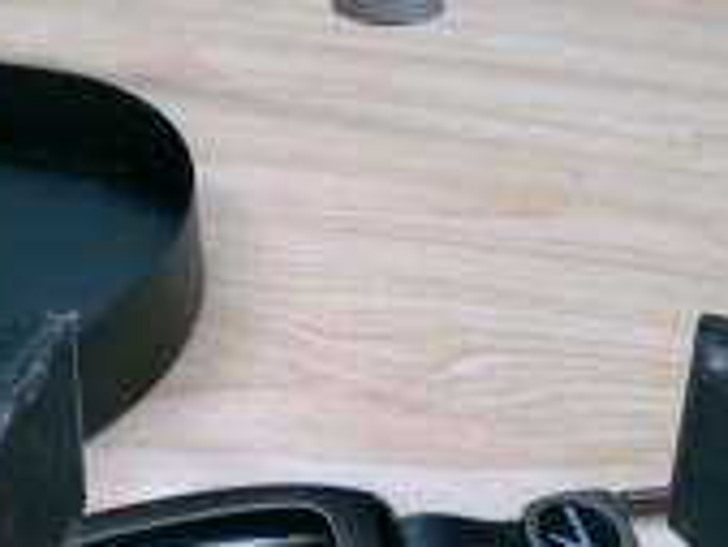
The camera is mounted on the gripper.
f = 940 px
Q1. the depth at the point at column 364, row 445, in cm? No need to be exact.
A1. roughly 21 centimetres

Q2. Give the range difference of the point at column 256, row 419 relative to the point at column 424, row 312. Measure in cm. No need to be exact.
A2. roughly -3 centimetres

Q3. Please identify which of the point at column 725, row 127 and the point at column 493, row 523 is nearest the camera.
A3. the point at column 493, row 523

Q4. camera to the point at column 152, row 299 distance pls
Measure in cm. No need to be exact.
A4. roughly 21 centimetres

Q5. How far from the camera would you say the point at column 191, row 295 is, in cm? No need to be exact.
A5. roughly 23 centimetres

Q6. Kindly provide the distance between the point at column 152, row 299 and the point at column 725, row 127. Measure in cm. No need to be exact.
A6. roughly 22 centimetres

